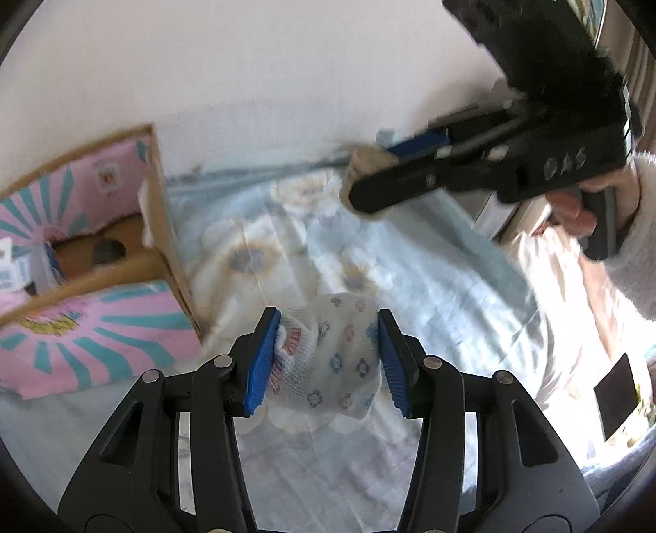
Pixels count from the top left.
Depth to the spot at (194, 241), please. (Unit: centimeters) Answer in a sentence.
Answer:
The spot at (194, 241) is at a depth of 21.7 cm.
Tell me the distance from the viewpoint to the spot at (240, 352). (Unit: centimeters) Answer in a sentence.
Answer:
The spot at (240, 352) sits 8.4 cm from the camera.
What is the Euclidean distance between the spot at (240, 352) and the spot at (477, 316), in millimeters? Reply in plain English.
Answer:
Straight-line distance, the spot at (240, 352) to the spot at (477, 316): 224 mm.
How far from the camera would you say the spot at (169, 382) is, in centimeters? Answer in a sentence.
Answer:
The spot at (169, 382) lies at roughly 6.8 cm from the camera.
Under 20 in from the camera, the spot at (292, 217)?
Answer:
Yes.
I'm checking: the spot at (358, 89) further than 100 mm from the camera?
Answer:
Yes.
